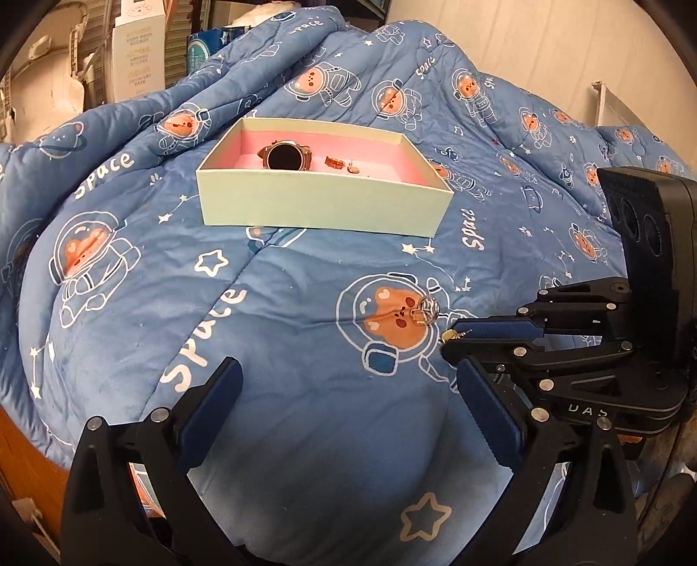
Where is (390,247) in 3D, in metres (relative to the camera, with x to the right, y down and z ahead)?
(0.034, -0.027, 0.209)

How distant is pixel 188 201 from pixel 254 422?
189 mm

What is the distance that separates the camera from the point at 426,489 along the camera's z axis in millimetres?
90

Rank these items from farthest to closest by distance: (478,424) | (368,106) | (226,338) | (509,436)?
(368,106) → (226,338) → (478,424) → (509,436)

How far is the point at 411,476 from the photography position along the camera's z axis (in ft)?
0.308

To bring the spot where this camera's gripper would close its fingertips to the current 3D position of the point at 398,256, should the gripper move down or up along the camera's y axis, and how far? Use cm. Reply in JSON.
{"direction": "up", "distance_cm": 5.3}

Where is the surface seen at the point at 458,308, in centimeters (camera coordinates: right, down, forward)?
(7.8, 1.9, 17.8)

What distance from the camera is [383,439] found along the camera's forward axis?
0.349 ft

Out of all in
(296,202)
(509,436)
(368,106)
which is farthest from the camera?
(368,106)

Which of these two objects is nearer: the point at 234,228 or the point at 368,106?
the point at 234,228

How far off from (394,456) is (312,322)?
84 millimetres

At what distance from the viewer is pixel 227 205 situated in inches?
7.06

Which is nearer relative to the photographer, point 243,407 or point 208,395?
point 208,395

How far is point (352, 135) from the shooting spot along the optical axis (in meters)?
0.286

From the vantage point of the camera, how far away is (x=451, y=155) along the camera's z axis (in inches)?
16.10

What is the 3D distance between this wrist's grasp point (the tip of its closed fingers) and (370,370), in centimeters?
1.7

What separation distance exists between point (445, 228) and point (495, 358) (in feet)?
0.506

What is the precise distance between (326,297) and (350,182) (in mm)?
83

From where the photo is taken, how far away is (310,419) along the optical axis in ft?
0.357

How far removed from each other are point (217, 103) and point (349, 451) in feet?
1.246

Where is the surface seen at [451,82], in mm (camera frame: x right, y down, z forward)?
(205, -393, 391)

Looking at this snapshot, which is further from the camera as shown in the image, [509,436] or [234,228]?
[234,228]

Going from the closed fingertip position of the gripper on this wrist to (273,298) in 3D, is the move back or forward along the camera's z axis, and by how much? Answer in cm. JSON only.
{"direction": "forward", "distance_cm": 2.3}

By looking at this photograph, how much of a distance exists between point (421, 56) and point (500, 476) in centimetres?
57.2

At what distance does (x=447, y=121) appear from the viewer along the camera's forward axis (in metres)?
0.430

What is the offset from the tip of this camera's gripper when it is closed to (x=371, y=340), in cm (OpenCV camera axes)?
(1.4, -0.2, 1.7)

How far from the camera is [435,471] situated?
9.6 centimetres
